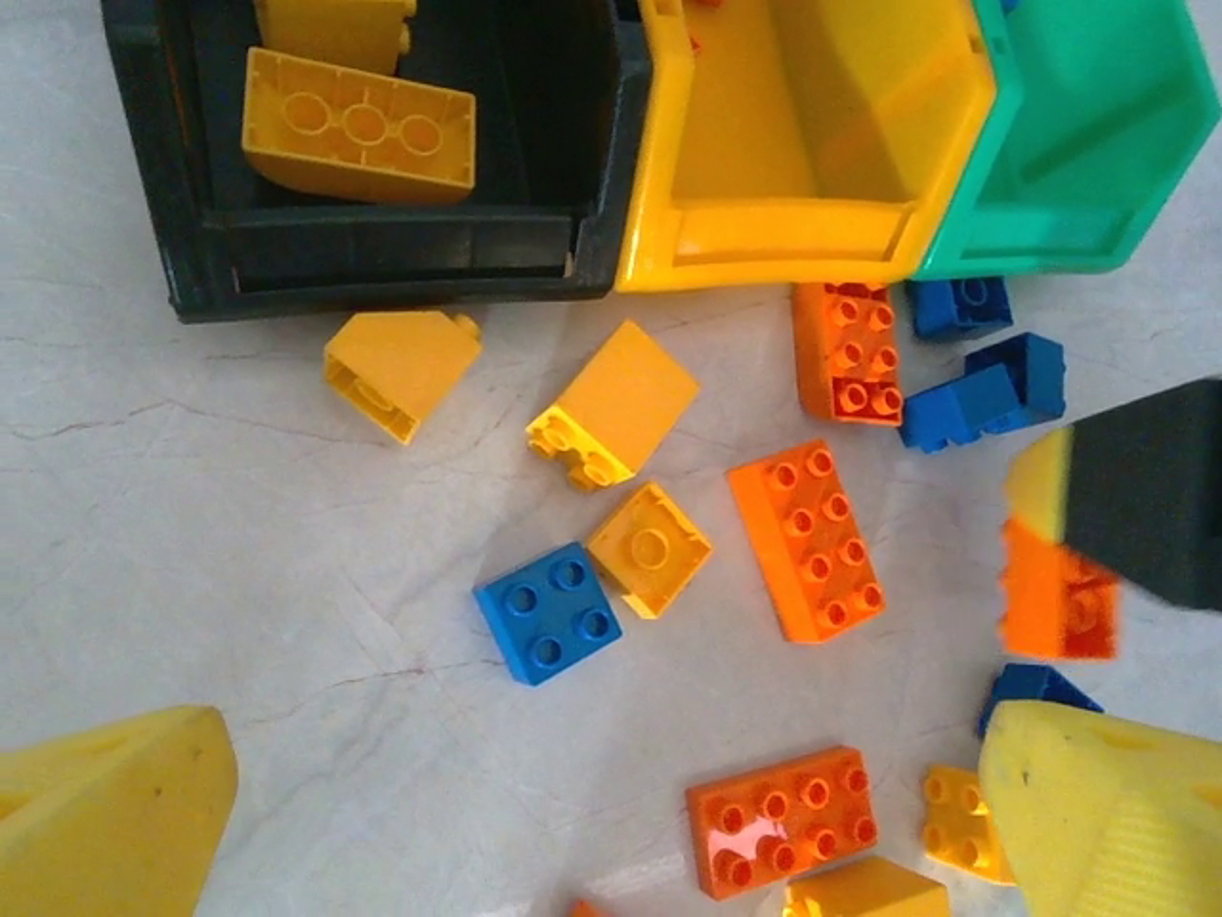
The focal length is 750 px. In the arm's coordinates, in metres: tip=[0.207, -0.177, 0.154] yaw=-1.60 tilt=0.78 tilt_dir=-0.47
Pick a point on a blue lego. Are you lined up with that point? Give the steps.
Blue lego: pixel (548, 616)
Spot straight below the gripper: (419, 689)
Gap right in the image ~ 0.032 m
Gap up in the image ~ 0.021 m
Image right, in the arm's axes = (cos(yaw), sin(yaw)) = (cos(-1.60), sin(-1.60)) = (-0.029, -1.000)
Image up, in the arm's axes = (-sin(yaw), cos(yaw)) = (1.000, -0.029)
Move = gap right * image right + gap up * image up = 0.032 * (-0.029, -1.000) + 0.021 * (1.000, -0.029) = (0.020, -0.033) m
Goal = tip + move = (0.207, -0.177) + (0.020, -0.033) = (0.227, -0.210) m
Distance to move = sqrt(0.020**2 + (-0.033)**2) = 0.039 m
Lined up (within 0.02 m)? 0.039 >= 0.02, so no
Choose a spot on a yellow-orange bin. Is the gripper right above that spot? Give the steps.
Yellow-orange bin: pixel (812, 125)
Spot straight below the gripper: (419, 689)
Gap right in the image ~ 0.140 m
Gap up in the image ~ 0.211 m
Image right, in the arm's axes = (cos(yaw), sin(yaw)) = (cos(-1.60), sin(-1.60)) = (-0.029, -1.000)
Image up, in the arm's axes = (-sin(yaw), cos(yaw)) = (1.000, -0.029)
Move = gap right * image right + gap up * image up = 0.140 * (-0.029, -1.000) + 0.211 * (1.000, -0.029) = (0.207, -0.146) m
Goal = tip + move = (0.207, -0.177) + (0.207, -0.146) = (0.414, -0.323) m
Distance to move = sqrt(0.207**2 + (-0.146)**2) = 0.253 m
Lined up (within 0.02 m)? 0.253 >= 0.02, so no
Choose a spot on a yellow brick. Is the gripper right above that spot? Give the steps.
Yellow brick: pixel (392, 362)
Spot straight below the gripper: (419, 689)
Gap right in the image ~ -0.017 m
Gap up in the image ~ 0.086 m
Image right, in the arm's axes = (cos(yaw), sin(yaw)) = (cos(-1.60), sin(-1.60)) = (-0.029, -1.000)
Image up, in the arm's axes = (-sin(yaw), cos(yaw)) = (1.000, -0.029)
Move = gap right * image right + gap up * image up = -0.017 * (-0.029, -1.000) + 0.086 * (1.000, -0.029) = (0.086, 0.015) m
Goal = tip + move = (0.207, -0.177) + (0.086, 0.015) = (0.293, -0.162) m
Distance to move = sqrt(0.086**2 + 0.015**2) = 0.087 m
Lined up (within 0.02 m)? 0.087 >= 0.02, so no
